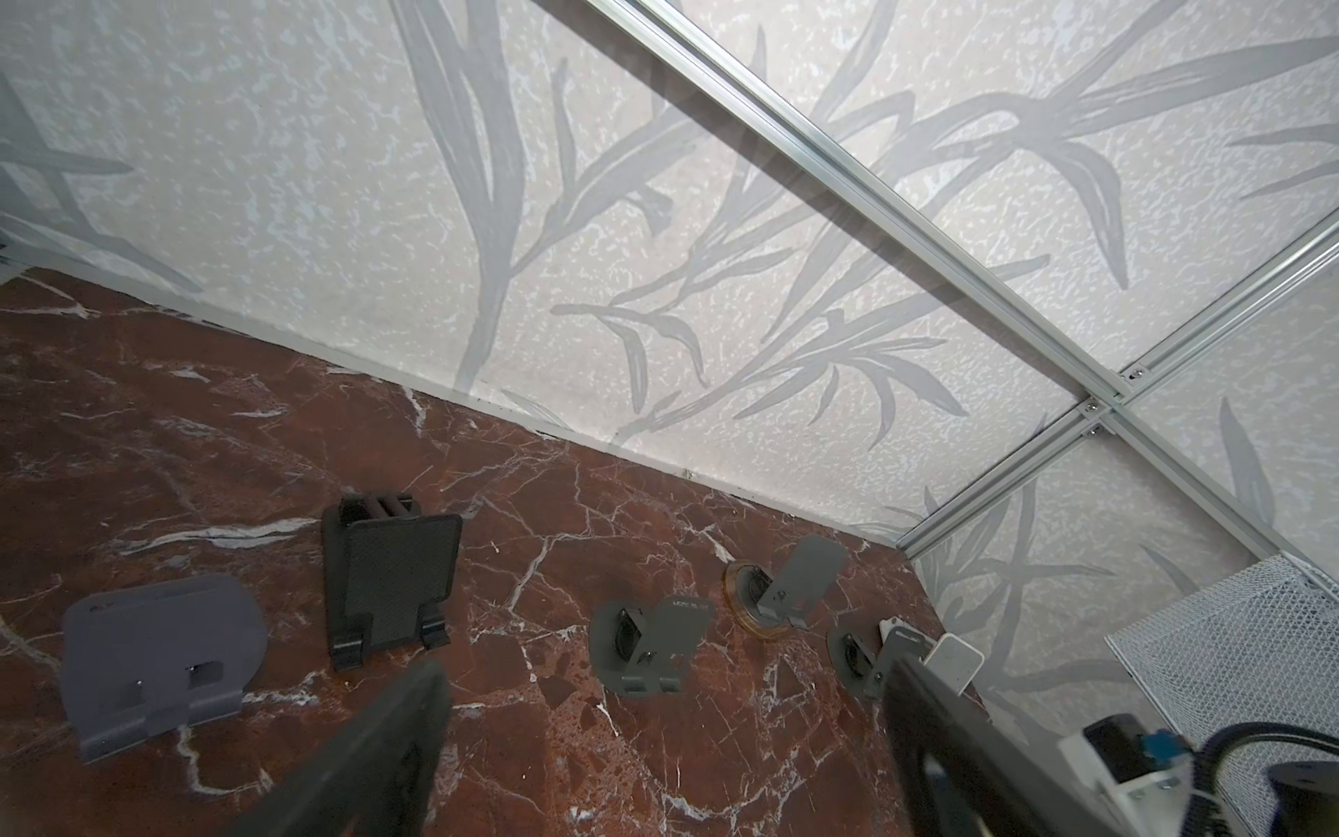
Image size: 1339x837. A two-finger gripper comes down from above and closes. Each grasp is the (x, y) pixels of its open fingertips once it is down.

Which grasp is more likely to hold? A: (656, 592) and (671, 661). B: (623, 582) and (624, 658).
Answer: A

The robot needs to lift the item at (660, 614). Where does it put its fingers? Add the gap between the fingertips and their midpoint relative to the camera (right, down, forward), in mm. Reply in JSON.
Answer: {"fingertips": [[626, 624], [713, 630]], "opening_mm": 86, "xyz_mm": [4, 164, 392]}

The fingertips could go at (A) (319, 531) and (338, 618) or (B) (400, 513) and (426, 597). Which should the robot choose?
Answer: B

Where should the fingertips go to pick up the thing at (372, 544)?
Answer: [[321, 568], [467, 536]]

